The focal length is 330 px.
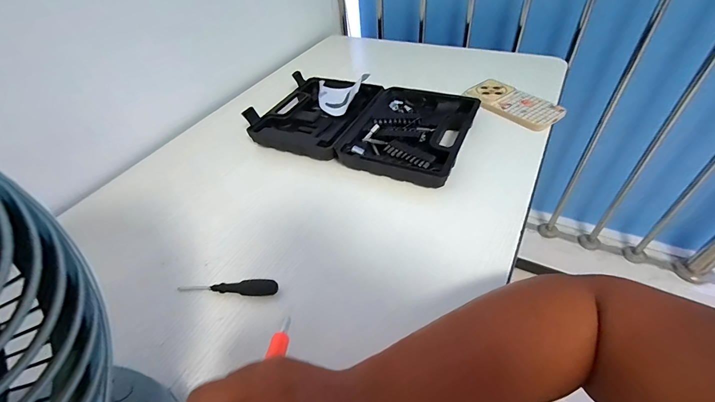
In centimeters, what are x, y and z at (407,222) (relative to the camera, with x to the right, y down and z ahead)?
(6.4, 2.7, 42.0)

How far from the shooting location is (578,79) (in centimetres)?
87.5

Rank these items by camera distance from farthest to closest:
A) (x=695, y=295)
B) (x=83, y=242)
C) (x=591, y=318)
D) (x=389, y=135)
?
(x=695, y=295) > (x=389, y=135) > (x=83, y=242) > (x=591, y=318)

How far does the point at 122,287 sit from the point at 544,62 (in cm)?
84.0

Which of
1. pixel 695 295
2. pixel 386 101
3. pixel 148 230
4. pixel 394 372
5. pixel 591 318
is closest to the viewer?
pixel 394 372

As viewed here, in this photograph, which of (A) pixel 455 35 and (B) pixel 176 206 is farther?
(A) pixel 455 35

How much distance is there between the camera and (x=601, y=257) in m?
1.06

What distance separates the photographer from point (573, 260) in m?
1.08

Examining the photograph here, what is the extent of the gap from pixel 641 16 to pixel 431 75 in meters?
0.45

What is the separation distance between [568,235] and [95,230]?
1287 millimetres

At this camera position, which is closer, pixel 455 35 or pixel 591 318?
pixel 591 318

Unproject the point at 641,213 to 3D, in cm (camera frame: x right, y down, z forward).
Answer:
(88.2, 4.0, 101.2)

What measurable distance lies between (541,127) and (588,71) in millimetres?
506

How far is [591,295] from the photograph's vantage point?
25.6 centimetres

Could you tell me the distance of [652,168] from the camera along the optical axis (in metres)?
0.91

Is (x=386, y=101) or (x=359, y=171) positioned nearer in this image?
(x=359, y=171)

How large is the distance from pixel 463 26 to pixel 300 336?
2.808 feet

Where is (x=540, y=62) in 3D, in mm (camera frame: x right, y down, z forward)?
(395, -300, 704)

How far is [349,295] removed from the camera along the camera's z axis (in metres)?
0.35

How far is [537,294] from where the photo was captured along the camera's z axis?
26.0cm

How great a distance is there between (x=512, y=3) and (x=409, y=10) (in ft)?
0.84

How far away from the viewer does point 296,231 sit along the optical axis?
0.42 metres

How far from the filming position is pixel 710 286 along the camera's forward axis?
0.96m
